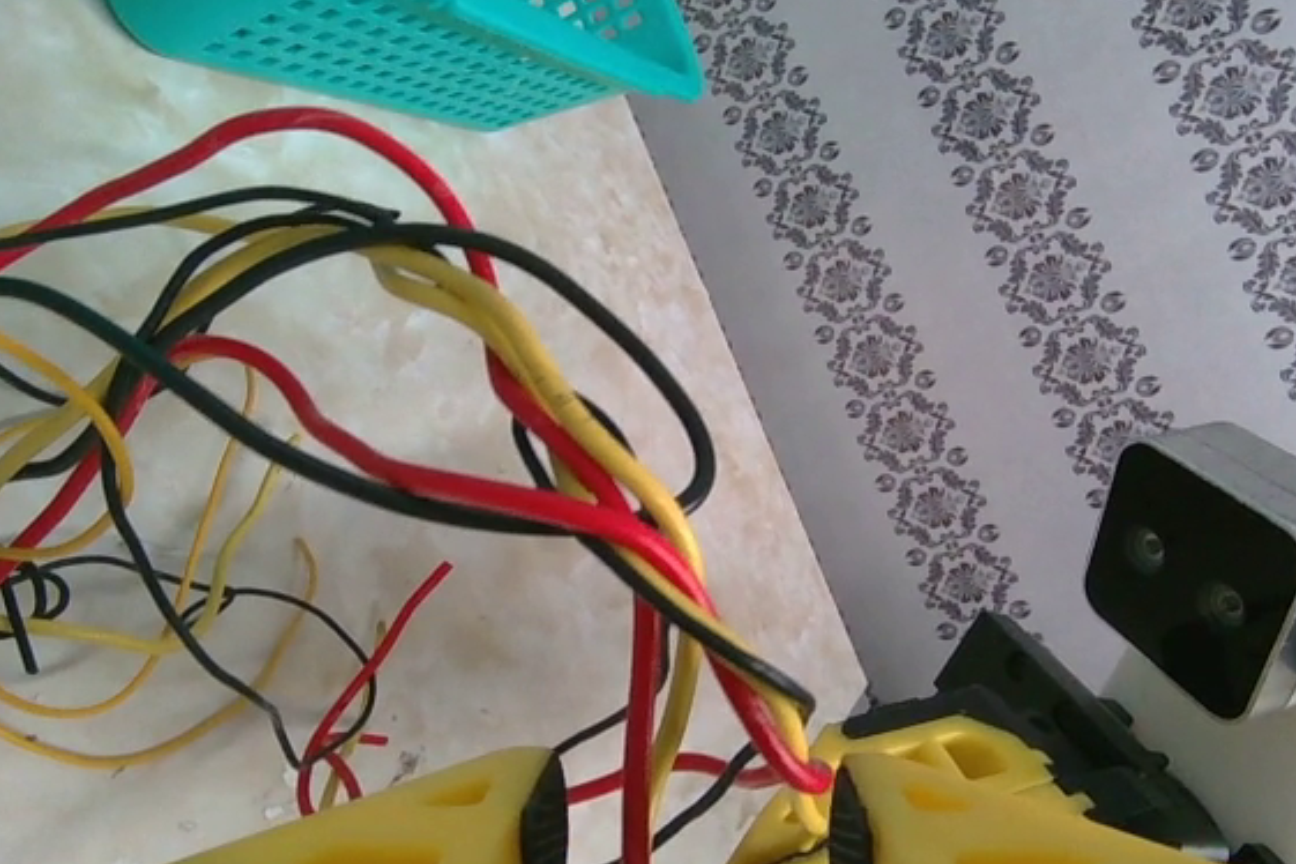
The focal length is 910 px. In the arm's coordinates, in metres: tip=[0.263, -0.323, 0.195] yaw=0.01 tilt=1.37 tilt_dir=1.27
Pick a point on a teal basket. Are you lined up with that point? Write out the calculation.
Teal basket: pixel (479, 15)
Where the gripper would land if lowered vertically: below the image
Gap right in the image ≈ -0.023 m
Gap up in the image ≈ 0.245 m
Image right, in the arm's axes = (cos(yaw), sin(yaw)) = (cos(0.01), sin(0.01)) = (1.000, 0.010)
Image up, in the arm's axes = (-sin(yaw), cos(yaw)) = (-0.010, 1.000)
Move = gap right × image right + gap up × image up = -0.023 × (1.000, 0.010) + 0.245 × (-0.010, 1.000) = (-0.025, 0.245) m
New position = tip + move = (0.263, -0.323) + (-0.025, 0.245) = (0.238, -0.078) m
Distance to move = √((-0.025)² + 0.245²) = 0.246 m
Lined up (within 0.02 m)? 0.246 ≥ 0.02, so no
